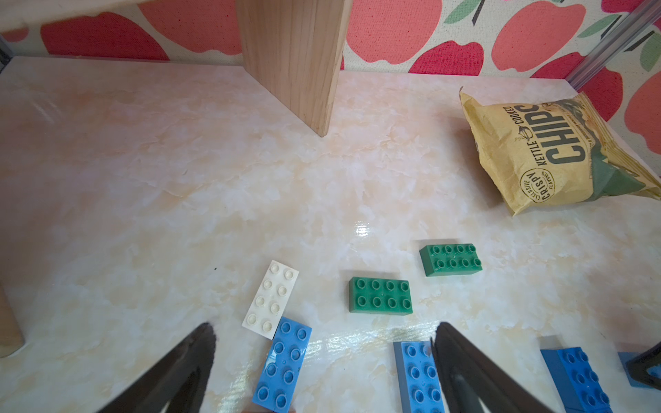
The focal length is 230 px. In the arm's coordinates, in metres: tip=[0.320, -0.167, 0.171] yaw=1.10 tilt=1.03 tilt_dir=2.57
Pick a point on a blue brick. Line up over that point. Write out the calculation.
Blue brick: pixel (282, 364)
Spot straight below the gripper: (304, 345)
Gap right in the picture ≈ -0.019 m
Gap up in the picture ≈ -0.013 m
Picture right, in the arm's axes = (cos(yaw), sin(yaw)) = (cos(1.10), sin(1.10)) = (0.454, 0.891)
Picture up, in the arm's axes = (-sin(yaw), cos(yaw)) = (-0.891, 0.454)
Move = gap right × picture right + gap up × picture up = -0.019 × (0.454, 0.891) + (-0.013) × (-0.891, 0.454) = (0.003, -0.023) m
Target = tip + move = (0.320, -0.167) + (0.003, -0.023) = (0.323, -0.190) m
Length of the move = √(0.003² + (-0.023)²) = 0.023 m
Lined up already (within 0.02 m)? 0.023 ≥ 0.02, so no
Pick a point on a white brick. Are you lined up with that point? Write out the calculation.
White brick: pixel (270, 299)
Spot straight below the gripper: (304, 345)
Gap right in the picture ≈ -0.035 m
Gap up in the picture ≈ 0.037 m
Picture right, in the arm's axes = (cos(yaw), sin(yaw)) = (cos(1.10), sin(1.10)) = (0.454, 0.891)
Picture up, in the arm's axes = (-sin(yaw), cos(yaw)) = (-0.891, 0.454)
Move = gap right × picture right + gap up × picture up = -0.035 × (0.454, 0.891) + 0.037 × (-0.891, 0.454) = (-0.049, -0.014) m
Target = tip + move = (0.320, -0.167) + (-0.049, -0.014) = (0.271, -0.181) m
Length of the move = √((-0.049)² + (-0.014)²) = 0.051 m
Lined up (within 0.02 m)? 0.051 ≥ 0.02, so no
